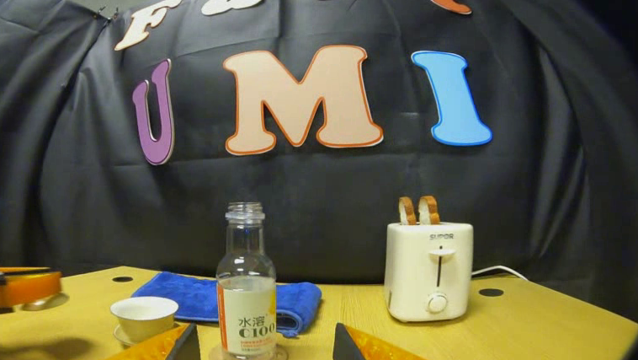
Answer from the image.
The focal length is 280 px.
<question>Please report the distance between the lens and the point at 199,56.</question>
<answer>Approx. 0.675 m</answer>
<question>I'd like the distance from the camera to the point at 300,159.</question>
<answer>Approx. 0.613 m</answer>
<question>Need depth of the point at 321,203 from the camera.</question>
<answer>Approx. 0.601 m</answer>
